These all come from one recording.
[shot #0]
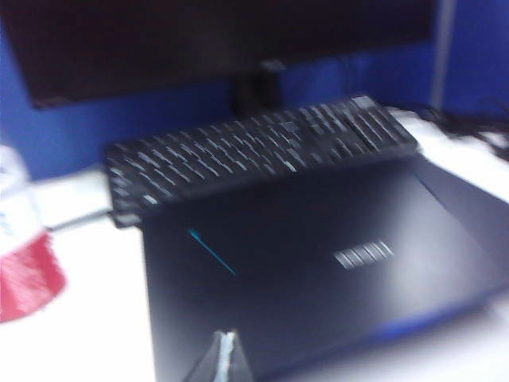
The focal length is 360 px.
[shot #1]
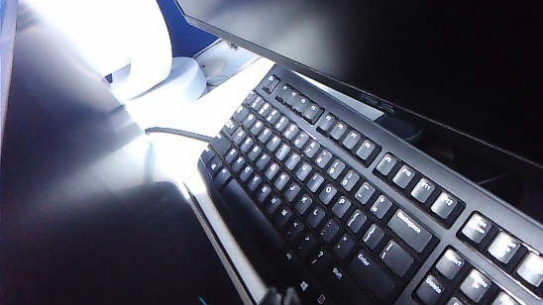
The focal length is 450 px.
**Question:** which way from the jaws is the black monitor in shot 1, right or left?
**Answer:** Right.

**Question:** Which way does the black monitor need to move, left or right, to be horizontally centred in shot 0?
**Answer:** Right.

